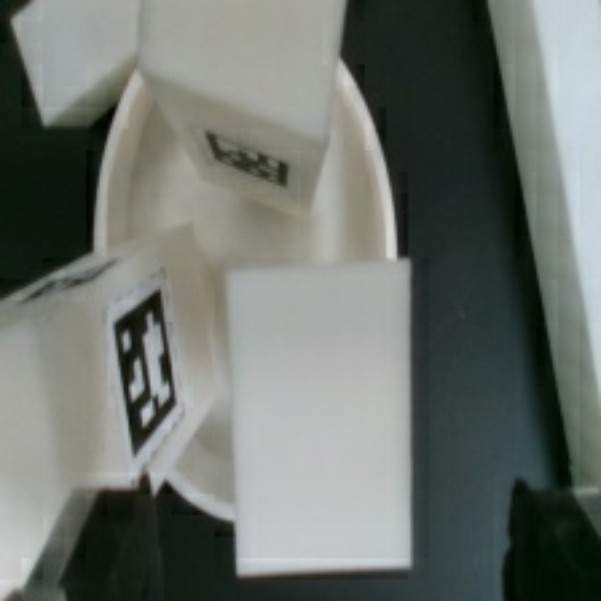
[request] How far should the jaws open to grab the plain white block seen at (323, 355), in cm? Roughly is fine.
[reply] 3 centimeters
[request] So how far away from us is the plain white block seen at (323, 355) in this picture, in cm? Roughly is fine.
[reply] 8 centimeters
